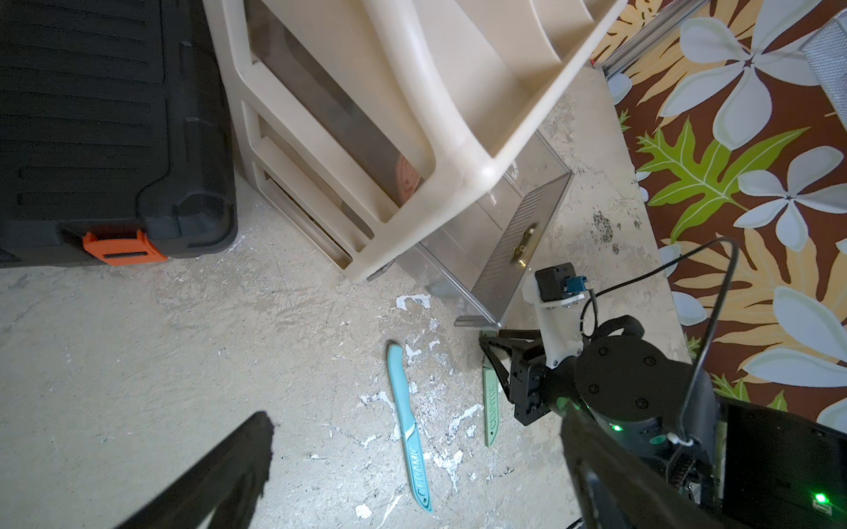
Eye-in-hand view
how much distance between gripper fingers and the light blue knife at (416, 467) -> approx 0.277 metres
Is the beige organizer at (392, 100) left or right of the gripper, and by how much? -> Probably 0.012 metres to the left.
For alignment with the beige organizer at (392, 100), how much vertical motion in the tool frame does the gripper need? -> Jog 0.088 metres up.
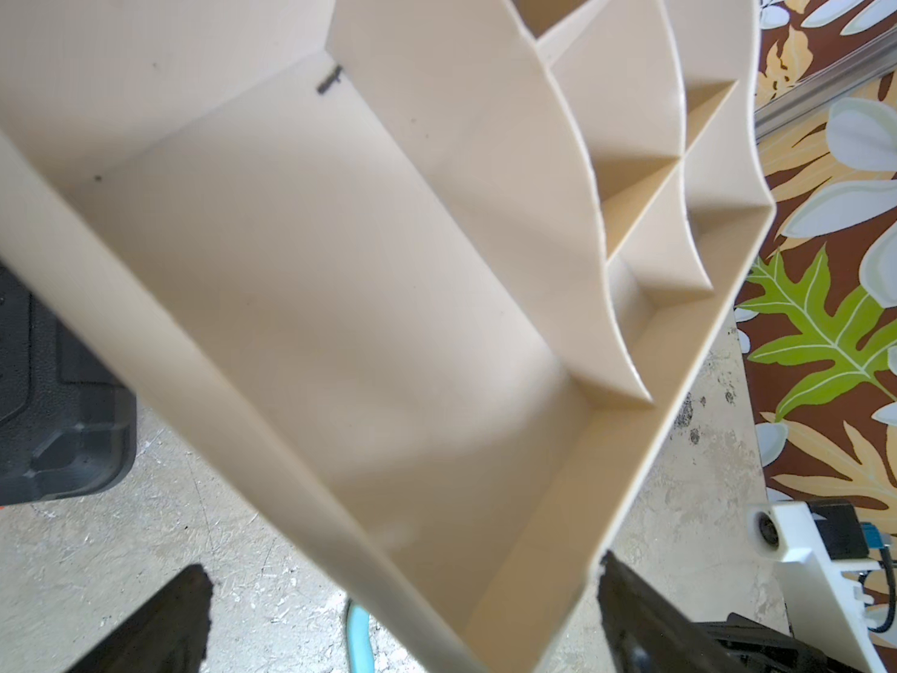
how much distance between gripper fingers and the beige organizer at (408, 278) -> approx 0.076 metres
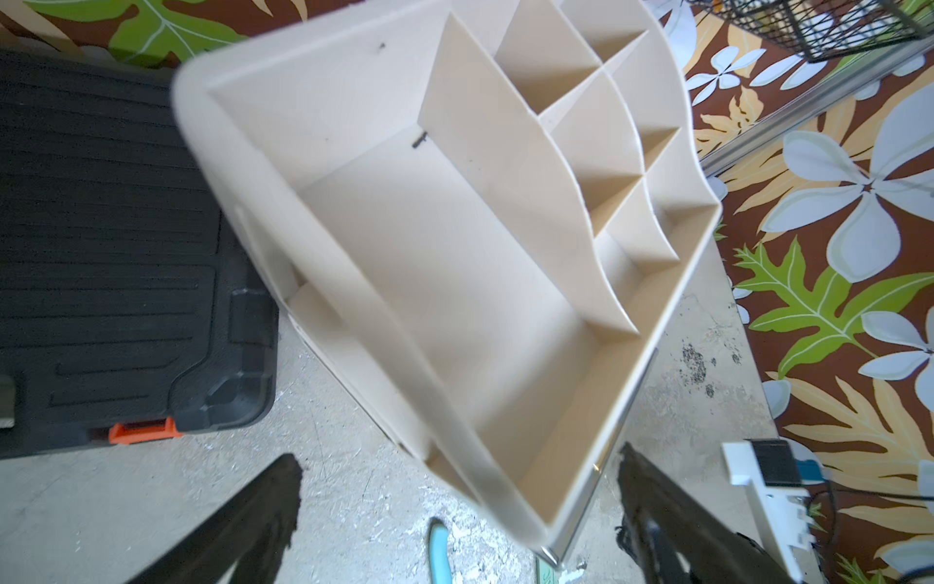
how much distance between gripper fingers and the beige organizer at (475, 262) -> approx 0.082 metres
